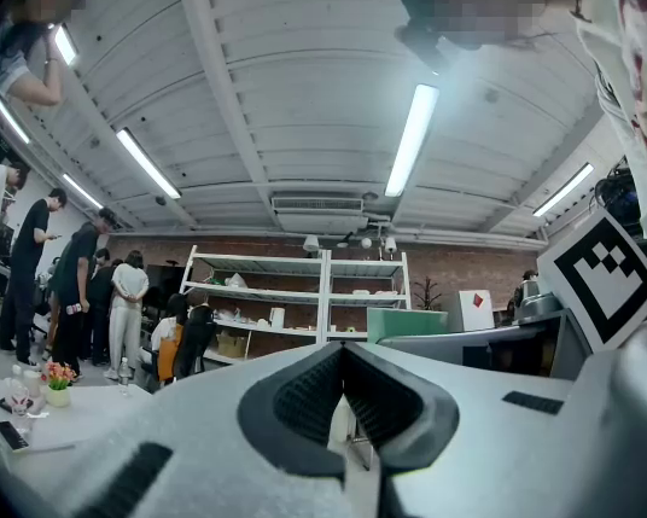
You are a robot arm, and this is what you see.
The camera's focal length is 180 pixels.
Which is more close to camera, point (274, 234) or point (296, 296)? Point (296, 296)
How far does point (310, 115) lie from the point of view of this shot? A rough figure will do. 1.6 m
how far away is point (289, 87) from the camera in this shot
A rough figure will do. 1.3 m
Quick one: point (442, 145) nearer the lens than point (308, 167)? Yes
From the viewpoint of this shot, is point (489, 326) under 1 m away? No
